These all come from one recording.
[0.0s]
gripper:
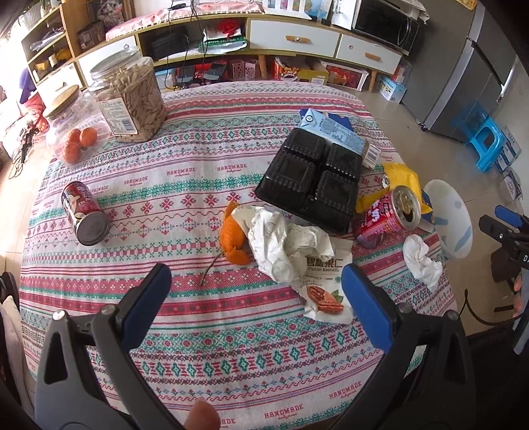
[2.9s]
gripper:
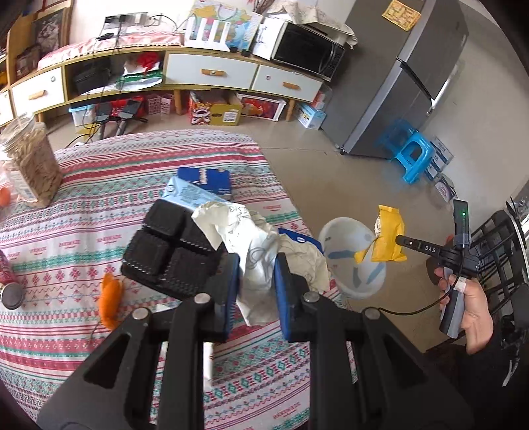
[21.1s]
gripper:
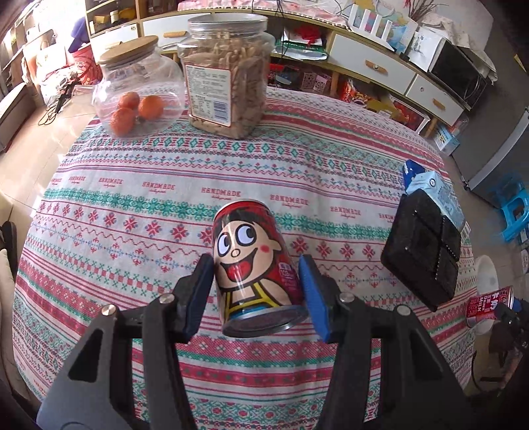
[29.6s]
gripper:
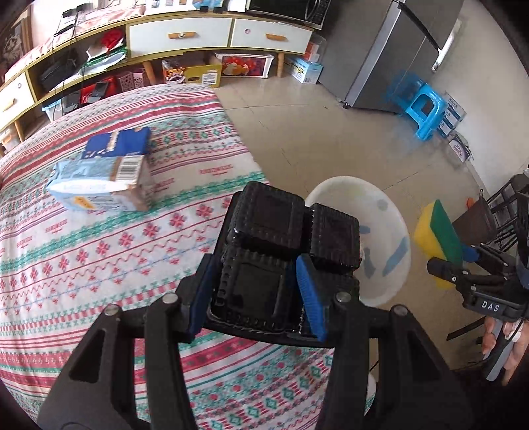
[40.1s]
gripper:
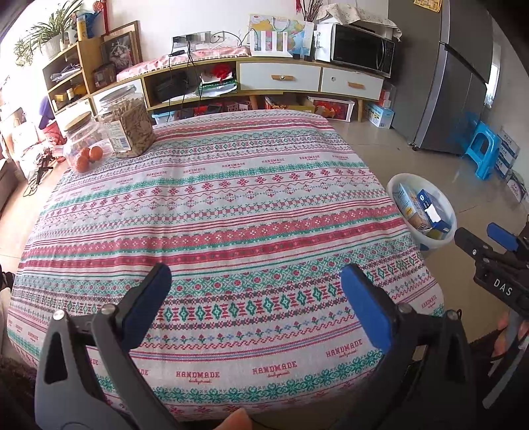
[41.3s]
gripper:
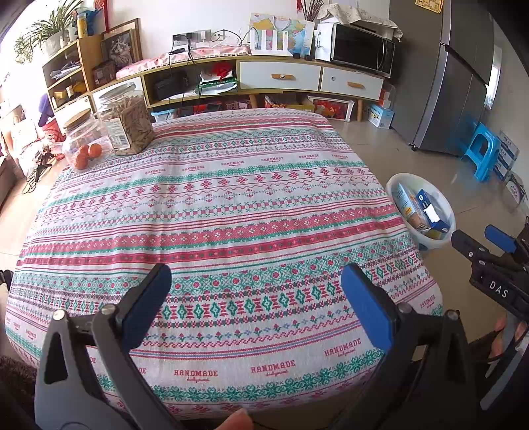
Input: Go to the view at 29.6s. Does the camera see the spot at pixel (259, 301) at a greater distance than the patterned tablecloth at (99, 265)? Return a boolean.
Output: false
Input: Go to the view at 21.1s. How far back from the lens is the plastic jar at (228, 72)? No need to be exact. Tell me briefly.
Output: 163 mm or so.
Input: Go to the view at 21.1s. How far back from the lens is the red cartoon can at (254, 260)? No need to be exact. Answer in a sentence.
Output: It's about 103 mm away.
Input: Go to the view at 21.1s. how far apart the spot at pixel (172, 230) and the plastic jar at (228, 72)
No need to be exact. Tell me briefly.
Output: Best guess: 160 mm.
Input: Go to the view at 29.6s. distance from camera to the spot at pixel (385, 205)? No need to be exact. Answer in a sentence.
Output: The spot at pixel (385, 205) sits about 275 mm away.
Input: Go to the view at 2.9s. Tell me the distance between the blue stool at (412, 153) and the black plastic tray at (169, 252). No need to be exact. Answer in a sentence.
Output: I'd say 2420 mm.
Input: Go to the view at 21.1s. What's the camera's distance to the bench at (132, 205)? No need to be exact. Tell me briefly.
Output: About 187 mm from the camera.
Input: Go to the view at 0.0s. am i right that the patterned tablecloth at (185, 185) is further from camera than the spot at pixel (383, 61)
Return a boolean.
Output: false
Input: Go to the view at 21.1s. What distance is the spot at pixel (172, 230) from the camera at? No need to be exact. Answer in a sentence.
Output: It's roughly 179 mm from the lens.
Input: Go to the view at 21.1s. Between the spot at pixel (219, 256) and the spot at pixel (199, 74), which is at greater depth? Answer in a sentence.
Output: The more distant is the spot at pixel (199, 74).
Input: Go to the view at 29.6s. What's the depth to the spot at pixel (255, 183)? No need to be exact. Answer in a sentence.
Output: It's roughly 140 mm from the lens.
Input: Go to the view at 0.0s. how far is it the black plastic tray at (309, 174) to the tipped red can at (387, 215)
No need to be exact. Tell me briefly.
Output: About 91 mm.
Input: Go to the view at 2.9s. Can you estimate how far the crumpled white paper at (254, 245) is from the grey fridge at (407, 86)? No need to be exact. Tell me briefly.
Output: Straight line: 1456 mm.
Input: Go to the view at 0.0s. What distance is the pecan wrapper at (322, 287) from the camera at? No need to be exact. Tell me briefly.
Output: 191 mm from the camera.
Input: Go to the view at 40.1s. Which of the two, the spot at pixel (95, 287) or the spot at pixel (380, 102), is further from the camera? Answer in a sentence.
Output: The spot at pixel (380, 102) is the more distant one.
